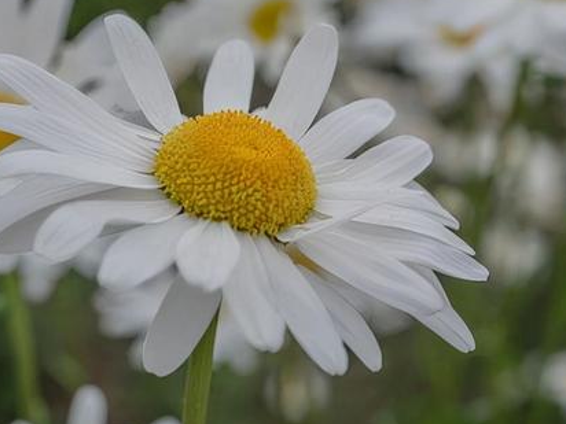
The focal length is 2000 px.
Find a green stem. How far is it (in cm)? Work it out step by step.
Pixel: (500, 155)
Edge pixels: (473, 243), (528, 62)
Span in pixels = sqrt((528 - 473)**2 + (243 - 62)**2) = 189 px
Physical span ~ 3.9 cm
Distance = focal length * physical span / span in pixels = 2000 * 3.9 / 189 = 41.3 cm
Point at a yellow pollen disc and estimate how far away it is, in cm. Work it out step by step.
Pixel: (236, 173)
Edge pixels: (160, 147), (315, 198)
Span in pixels = sqrt((315 - 160)**2 + (198 - 147)**2) = 163 px
Physical span ~ 2.1 cm
Distance = focal length * physical span / span in pixels = 2000 * 2.1 / 163 = 25.8 cm
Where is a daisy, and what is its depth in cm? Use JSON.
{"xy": [225, 201], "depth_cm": 25.5}
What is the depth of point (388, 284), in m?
0.248
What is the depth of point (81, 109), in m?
0.259
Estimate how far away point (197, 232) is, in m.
0.249
